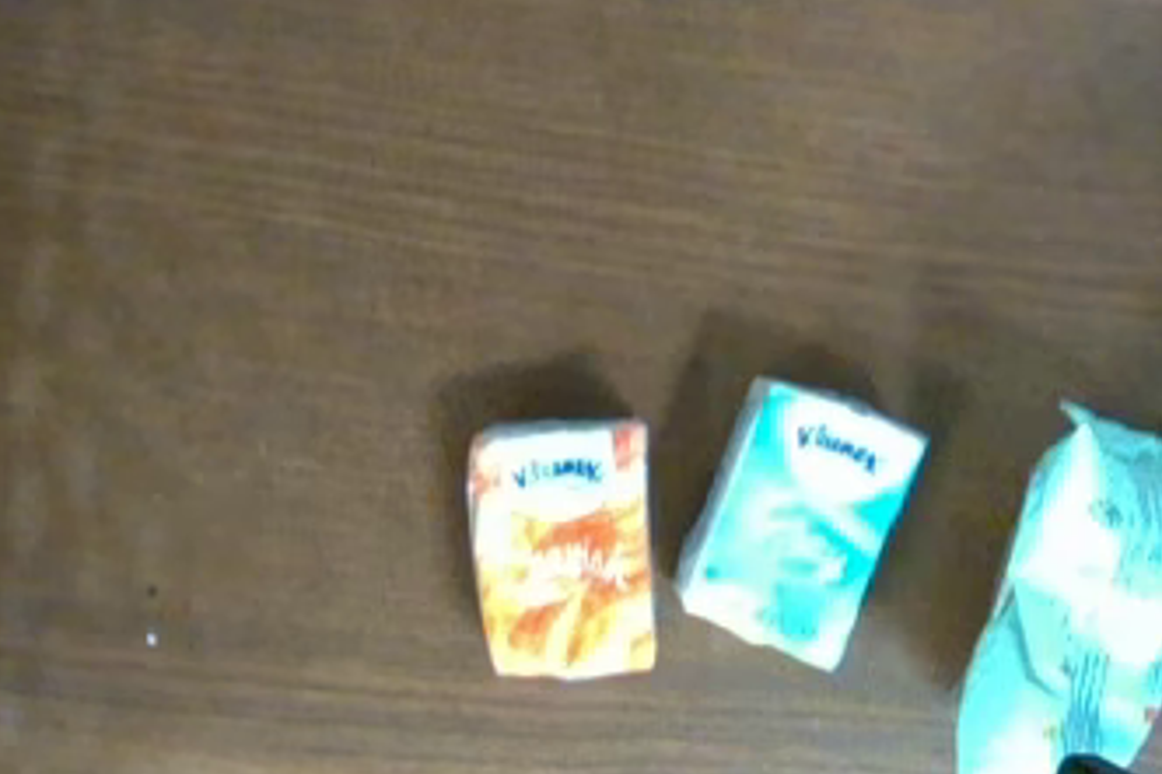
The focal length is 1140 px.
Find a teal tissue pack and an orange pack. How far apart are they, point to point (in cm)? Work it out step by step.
Teal tissue pack: pixel (820, 460), depth ≈ 33.8 cm
Orange pack: pixel (558, 474), depth ≈ 34.5 cm
Offset in the image plane ≈ 7.8 cm
Depth offset = 34.5 − 33.8 = 0.7 cm
Total distance = √(offset in the image plane² + depth offset²) = √(7.8² + 0.7²) = 7.8 cm
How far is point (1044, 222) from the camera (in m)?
0.361
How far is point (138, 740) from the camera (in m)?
0.383
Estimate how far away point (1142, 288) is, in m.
0.361
